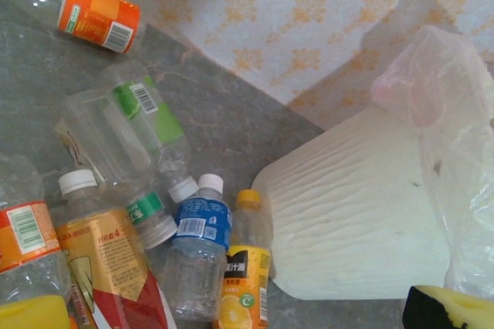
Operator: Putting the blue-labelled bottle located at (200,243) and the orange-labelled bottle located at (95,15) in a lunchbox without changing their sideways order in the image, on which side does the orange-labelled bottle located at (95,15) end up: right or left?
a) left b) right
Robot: a
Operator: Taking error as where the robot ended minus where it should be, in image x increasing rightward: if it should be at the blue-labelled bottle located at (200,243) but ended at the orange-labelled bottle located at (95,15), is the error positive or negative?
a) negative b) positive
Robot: a
